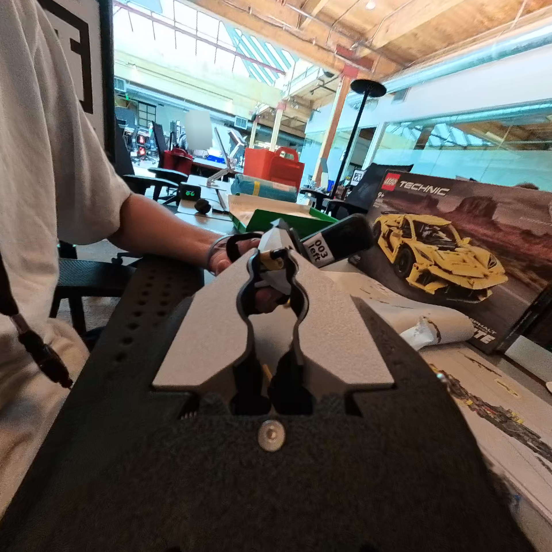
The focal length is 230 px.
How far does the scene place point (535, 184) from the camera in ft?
10.310

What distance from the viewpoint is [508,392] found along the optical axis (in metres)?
0.315

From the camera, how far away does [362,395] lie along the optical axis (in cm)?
6.1

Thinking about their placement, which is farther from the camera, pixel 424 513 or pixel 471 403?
pixel 471 403

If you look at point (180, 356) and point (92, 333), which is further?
point (92, 333)

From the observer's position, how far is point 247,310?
0.105 m

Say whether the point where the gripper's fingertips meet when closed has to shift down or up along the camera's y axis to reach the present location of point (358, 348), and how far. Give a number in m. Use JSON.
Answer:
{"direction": "down", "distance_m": 0.038}

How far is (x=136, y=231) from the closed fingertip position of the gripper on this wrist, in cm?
30.9

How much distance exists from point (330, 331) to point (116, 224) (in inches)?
14.81

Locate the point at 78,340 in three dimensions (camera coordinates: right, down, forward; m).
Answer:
(-0.230, 0.076, 0.270)

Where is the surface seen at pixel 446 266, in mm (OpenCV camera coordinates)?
(337, -18, 457)

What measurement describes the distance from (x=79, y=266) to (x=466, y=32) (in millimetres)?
5972

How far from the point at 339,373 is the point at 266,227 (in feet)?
1.793

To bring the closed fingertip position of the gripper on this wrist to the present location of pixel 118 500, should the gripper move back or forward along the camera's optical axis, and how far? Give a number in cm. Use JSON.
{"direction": "back", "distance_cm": 11.1}

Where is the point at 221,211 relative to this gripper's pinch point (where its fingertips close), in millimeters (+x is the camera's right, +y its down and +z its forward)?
(-201, -225, 705)

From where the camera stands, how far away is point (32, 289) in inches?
7.85

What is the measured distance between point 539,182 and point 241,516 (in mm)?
4876

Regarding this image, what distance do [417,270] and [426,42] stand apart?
5870 mm

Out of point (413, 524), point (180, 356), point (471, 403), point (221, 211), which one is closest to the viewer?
point (413, 524)

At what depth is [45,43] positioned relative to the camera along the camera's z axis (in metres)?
0.219

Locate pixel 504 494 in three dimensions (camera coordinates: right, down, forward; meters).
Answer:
(0.171, 0.164, 0.174)

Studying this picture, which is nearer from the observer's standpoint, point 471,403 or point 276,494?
point 276,494

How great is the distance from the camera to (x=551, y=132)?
3.206 metres

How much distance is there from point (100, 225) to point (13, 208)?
139 mm

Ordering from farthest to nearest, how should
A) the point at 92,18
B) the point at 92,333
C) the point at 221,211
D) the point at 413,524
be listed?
the point at 221,211, the point at 92,18, the point at 92,333, the point at 413,524

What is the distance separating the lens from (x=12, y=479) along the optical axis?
0.139m

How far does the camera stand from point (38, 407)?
0.174 m
